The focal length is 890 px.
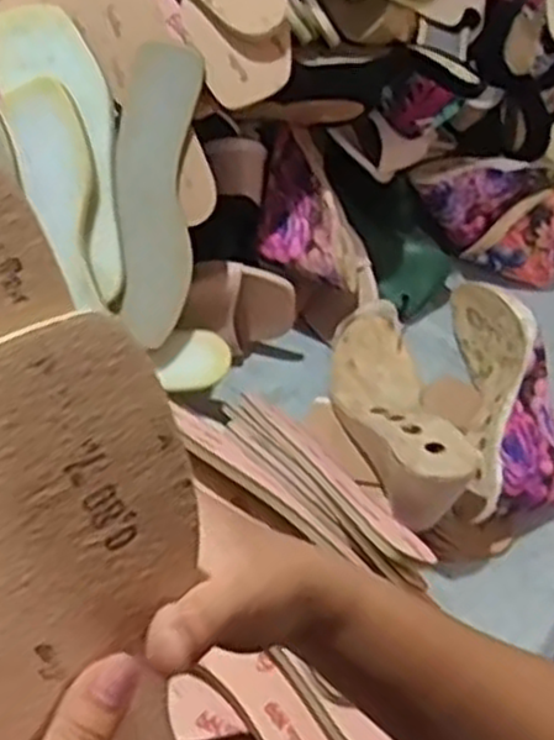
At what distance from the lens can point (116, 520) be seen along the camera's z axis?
27.2cm

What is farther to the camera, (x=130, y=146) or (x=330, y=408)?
(x=330, y=408)

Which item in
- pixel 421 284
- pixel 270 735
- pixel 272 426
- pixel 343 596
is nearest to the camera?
pixel 343 596

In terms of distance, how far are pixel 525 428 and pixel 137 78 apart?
0.42m

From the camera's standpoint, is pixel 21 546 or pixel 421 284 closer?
pixel 21 546

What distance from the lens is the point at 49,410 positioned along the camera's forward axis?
0.26m

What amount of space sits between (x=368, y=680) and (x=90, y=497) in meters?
0.15

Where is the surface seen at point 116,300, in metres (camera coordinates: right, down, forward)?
(-0.126, -0.055, 0.709)

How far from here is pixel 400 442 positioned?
673 millimetres

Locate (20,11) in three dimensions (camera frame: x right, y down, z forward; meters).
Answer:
(-0.205, -0.286, 0.710)

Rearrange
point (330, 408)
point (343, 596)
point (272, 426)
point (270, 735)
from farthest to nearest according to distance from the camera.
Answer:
1. point (330, 408)
2. point (272, 426)
3. point (270, 735)
4. point (343, 596)

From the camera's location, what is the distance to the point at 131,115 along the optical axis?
0.71 metres

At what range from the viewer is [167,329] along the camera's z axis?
73.1cm

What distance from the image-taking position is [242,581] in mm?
303

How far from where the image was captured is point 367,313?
0.83 m

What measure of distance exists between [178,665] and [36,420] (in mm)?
81

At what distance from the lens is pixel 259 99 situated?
0.72 m

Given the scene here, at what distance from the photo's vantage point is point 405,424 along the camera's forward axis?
27.73 inches

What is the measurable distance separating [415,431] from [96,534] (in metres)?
0.45

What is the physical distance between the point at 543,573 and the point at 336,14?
522mm

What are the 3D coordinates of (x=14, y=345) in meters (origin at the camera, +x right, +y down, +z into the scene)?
(-0.072, -0.007, 0.248)

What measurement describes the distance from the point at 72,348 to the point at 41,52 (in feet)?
1.73
